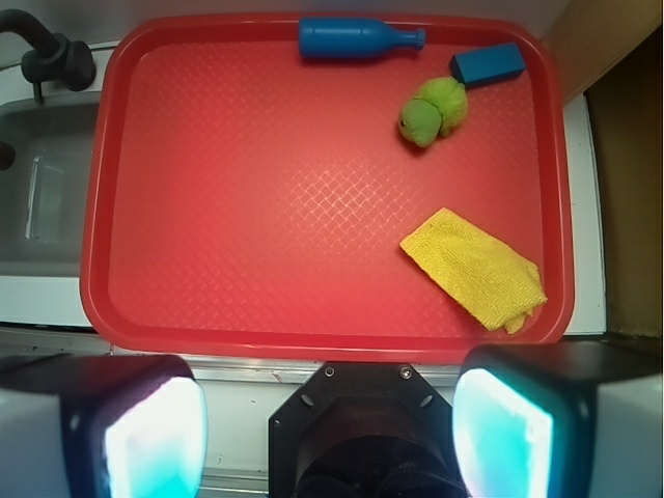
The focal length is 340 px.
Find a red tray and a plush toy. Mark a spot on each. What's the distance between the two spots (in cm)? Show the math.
Red tray: pixel (259, 311), depth ~ 29.5 cm
Plush toy: pixel (433, 110), depth ~ 28.4 cm
Difference in the image plane ~ 22.5 cm
Depth difference = 29.5 - 28.4 = 1.1 cm
Straight-line distance = sqrt(difference in the image plane**2 + depth difference**2) = sqrt(22.5**2 + 1.1**2) = 22.5 cm
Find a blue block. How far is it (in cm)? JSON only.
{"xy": [488, 64], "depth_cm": 29.4}
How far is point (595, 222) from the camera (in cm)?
30.1
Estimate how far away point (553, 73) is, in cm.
29.1
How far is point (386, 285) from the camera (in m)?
0.295
